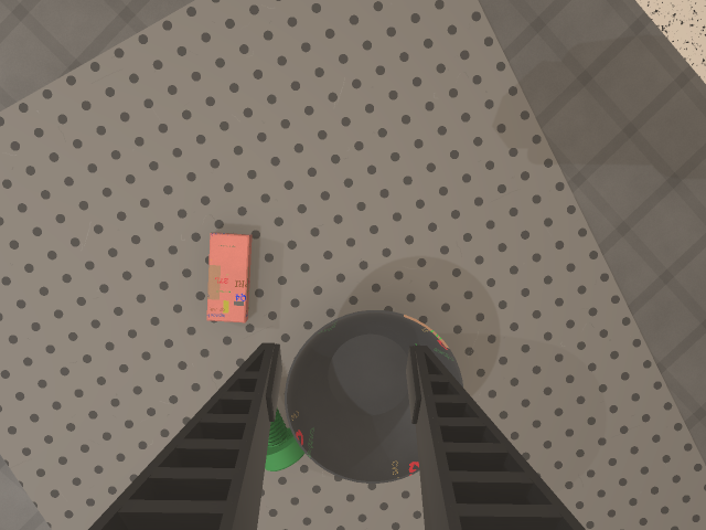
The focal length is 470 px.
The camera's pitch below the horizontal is 84 degrees.
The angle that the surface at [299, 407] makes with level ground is 64 degrees.
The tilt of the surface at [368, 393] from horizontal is 0 degrees.
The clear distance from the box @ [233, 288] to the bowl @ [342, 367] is 0.047 m.
